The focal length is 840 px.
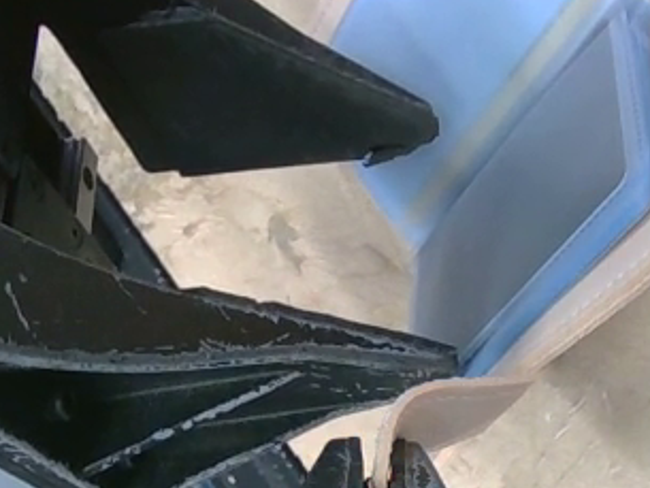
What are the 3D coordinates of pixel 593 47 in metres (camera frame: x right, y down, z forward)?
(0.058, -0.042, 0.183)

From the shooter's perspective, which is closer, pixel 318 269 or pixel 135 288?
pixel 135 288

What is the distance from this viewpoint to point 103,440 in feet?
0.532

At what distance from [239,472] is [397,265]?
0.139m

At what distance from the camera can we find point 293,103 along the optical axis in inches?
7.95

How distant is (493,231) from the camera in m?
0.192

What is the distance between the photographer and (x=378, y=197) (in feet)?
0.839

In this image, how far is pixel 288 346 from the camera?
15.0 cm

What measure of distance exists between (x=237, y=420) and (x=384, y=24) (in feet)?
0.396

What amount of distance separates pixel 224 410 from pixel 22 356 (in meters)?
0.051

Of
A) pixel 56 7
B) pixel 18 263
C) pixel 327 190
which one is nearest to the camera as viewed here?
pixel 18 263

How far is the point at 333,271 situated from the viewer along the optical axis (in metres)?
0.283

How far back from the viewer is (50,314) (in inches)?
4.95

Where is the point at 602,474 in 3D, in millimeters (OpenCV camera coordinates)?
(75, 62, 216)

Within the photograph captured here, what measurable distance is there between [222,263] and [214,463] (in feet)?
0.528

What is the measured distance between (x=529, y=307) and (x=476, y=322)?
0.077ft

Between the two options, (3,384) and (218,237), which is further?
(218,237)

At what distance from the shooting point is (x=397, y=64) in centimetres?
23.6

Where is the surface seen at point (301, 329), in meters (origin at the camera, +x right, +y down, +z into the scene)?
(-0.004, 0.016, 0.154)

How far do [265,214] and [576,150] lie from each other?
0.155m

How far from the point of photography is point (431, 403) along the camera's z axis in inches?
5.51

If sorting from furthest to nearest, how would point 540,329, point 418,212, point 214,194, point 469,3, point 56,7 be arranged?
point 214,194 → point 418,212 → point 469,3 → point 56,7 → point 540,329

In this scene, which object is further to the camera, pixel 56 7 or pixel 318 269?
pixel 318 269
